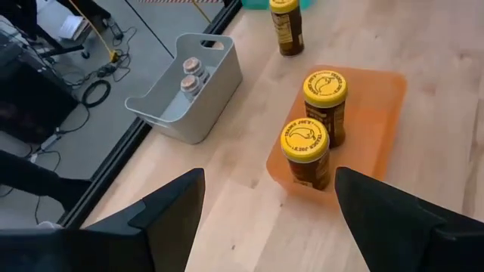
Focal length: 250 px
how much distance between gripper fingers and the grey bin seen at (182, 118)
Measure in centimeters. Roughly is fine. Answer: The grey bin sits 28 centimeters from the gripper's fingertips.
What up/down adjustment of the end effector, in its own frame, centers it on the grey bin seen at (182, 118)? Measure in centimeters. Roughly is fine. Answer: The up/down offset of the grey bin seen at (182, 118) from the tool axis, in the gripper frame, is 4 centimeters down.
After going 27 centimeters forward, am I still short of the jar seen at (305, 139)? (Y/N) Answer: N
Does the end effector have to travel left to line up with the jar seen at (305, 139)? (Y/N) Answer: N
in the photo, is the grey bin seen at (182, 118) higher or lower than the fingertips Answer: The grey bin seen at (182, 118) is higher in the photo.
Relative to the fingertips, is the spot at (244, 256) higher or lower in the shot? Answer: The spot at (244, 256) is lower in the shot.
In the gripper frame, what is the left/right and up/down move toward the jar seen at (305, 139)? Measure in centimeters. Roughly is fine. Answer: In gripper coordinates, pointing the fingers straight at the jar seen at (305, 139) calls for a shift of 5 centimeters right and 3 centimeters down.
